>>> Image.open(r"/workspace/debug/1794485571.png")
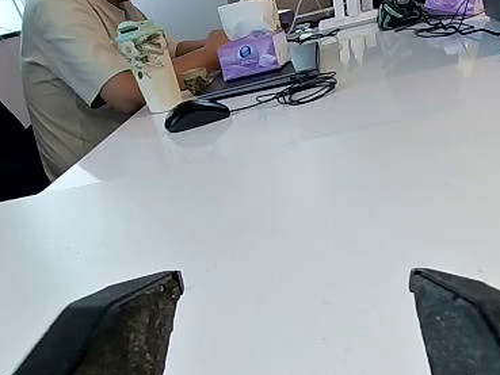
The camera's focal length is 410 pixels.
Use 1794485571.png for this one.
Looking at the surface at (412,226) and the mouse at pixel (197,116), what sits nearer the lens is the surface at (412,226).
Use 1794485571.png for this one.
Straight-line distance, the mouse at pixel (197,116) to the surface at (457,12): 66 centimetres.
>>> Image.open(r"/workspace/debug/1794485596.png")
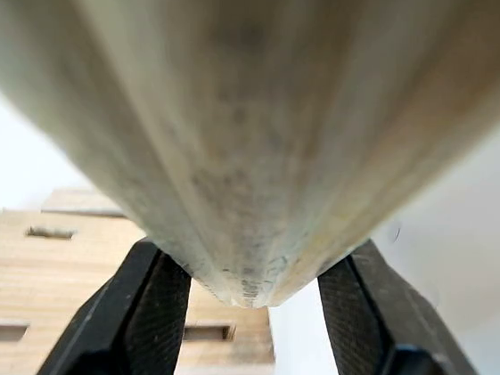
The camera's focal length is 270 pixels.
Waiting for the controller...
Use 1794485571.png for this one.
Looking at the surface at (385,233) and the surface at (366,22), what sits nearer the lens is the surface at (385,233).
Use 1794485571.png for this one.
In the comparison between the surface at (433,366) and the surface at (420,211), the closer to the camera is the surface at (433,366).
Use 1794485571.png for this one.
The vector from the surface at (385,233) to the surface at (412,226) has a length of 2 centimetres.
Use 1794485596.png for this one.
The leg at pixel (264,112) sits 4 centimetres from the camera.
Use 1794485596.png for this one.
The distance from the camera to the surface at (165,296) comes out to 7 centimetres.
